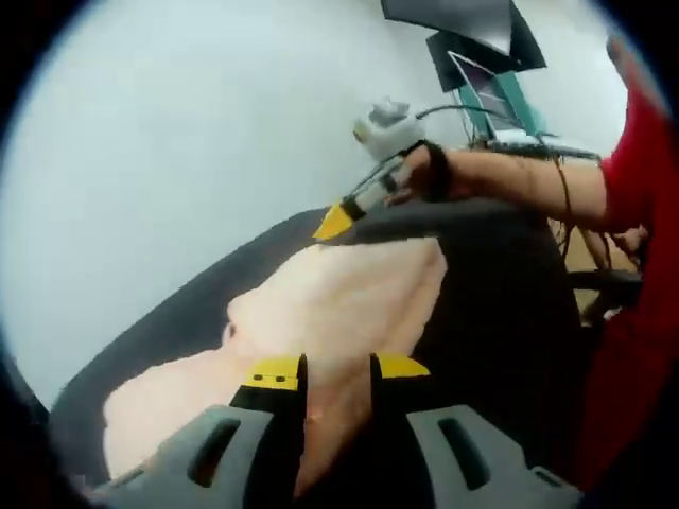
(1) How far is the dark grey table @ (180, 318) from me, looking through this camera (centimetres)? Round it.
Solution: 30cm
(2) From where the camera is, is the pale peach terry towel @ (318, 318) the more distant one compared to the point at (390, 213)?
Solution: No
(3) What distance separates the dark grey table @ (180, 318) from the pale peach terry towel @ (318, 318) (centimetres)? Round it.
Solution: 31cm
